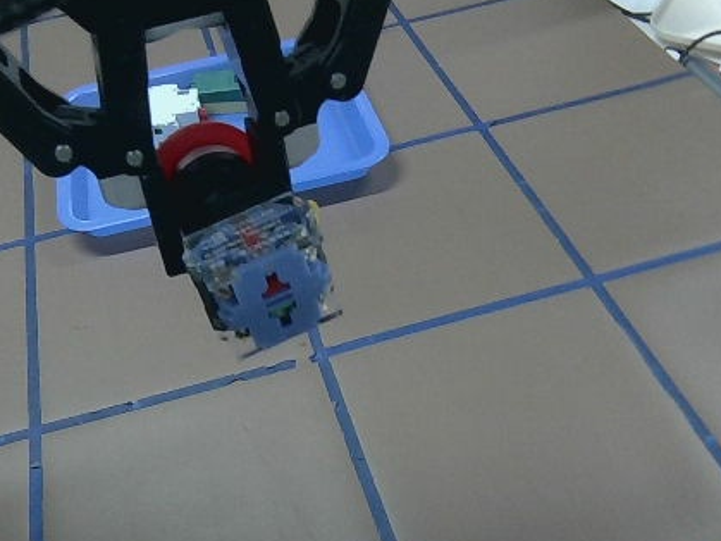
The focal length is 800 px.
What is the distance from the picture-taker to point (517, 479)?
56.7 cm

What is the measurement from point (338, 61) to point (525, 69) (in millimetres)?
733

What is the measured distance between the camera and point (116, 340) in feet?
2.233

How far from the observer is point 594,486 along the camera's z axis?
0.560 m

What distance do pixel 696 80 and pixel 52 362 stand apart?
2.347 ft

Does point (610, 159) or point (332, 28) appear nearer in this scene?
point (332, 28)

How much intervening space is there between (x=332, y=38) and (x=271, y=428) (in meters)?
0.417

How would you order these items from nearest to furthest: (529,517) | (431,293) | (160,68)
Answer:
(529,517) < (431,293) < (160,68)

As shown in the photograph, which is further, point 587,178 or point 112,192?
point 587,178

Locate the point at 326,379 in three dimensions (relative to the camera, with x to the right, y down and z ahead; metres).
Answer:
(-0.028, 0.088, 0.638)

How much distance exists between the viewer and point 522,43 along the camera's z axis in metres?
0.971

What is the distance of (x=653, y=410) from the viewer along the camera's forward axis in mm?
602

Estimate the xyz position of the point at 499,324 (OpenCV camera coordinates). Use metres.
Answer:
(0.114, 0.045, 0.670)

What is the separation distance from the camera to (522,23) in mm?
1002

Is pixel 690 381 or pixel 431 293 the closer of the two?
pixel 690 381

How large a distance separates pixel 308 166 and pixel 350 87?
1.919 ft

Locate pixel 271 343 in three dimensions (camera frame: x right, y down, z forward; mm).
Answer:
(-26, 21, 231)

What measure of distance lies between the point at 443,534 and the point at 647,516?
136 millimetres

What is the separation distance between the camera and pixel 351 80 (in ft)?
0.813

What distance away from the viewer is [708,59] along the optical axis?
38.83 inches

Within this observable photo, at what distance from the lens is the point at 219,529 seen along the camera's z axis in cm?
54.8

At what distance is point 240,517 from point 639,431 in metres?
0.293

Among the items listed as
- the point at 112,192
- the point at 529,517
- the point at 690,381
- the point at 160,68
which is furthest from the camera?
the point at 160,68
